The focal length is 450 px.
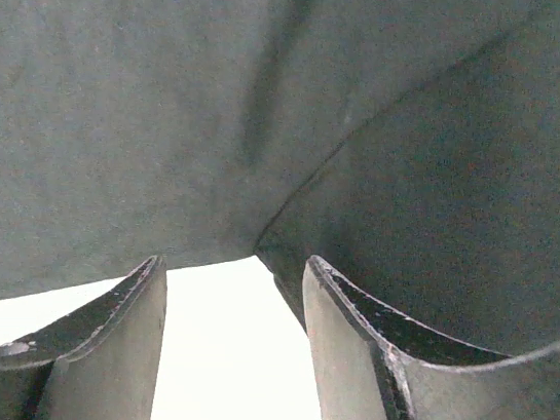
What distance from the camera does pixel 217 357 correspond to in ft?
0.614

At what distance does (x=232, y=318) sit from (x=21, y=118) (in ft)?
0.441

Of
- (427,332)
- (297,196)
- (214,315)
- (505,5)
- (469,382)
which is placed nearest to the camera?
(469,382)

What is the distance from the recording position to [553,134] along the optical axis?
13.1 cm

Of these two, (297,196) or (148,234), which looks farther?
(148,234)

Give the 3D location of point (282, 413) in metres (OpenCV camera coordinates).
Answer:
(0.001, 0.083, 0.182)

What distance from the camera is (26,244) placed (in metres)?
0.210

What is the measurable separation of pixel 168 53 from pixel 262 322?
0.362 feet

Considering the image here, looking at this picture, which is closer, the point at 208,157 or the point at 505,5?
the point at 505,5

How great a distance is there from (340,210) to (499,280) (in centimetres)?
5.3

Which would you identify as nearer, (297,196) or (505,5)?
(505,5)

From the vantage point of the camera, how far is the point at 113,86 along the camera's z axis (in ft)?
0.578

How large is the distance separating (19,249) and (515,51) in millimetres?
223

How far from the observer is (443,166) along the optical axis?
141mm

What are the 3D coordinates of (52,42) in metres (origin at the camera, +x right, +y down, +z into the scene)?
(-0.097, -0.072, 0.182)

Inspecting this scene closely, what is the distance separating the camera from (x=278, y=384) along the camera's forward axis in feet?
0.588

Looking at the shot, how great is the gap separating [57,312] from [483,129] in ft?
0.665

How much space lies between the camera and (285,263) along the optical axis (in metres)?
0.164

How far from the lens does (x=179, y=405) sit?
0.199 meters

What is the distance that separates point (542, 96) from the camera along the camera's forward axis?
131 mm

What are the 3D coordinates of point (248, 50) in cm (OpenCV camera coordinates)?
(-1.1, -5.6, 15.5)

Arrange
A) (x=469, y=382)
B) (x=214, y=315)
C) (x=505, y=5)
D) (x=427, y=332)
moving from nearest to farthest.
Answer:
(x=469, y=382)
(x=427, y=332)
(x=505, y=5)
(x=214, y=315)

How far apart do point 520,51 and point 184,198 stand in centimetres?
12.1
